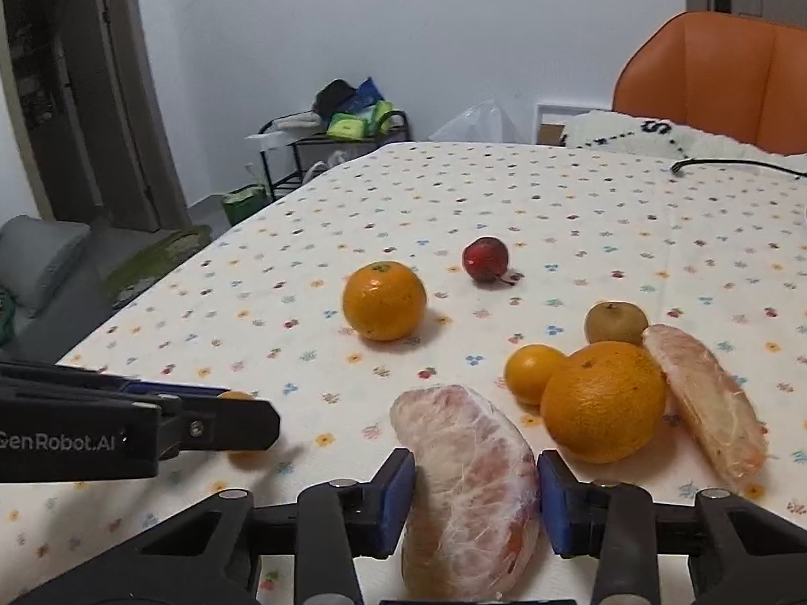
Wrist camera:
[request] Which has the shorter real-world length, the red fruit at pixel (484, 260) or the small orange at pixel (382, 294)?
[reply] The red fruit
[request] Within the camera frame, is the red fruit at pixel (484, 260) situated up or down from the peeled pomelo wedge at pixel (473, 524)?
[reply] Up
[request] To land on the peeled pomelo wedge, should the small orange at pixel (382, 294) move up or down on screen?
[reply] Down
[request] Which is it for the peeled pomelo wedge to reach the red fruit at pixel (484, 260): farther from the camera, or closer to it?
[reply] Farther
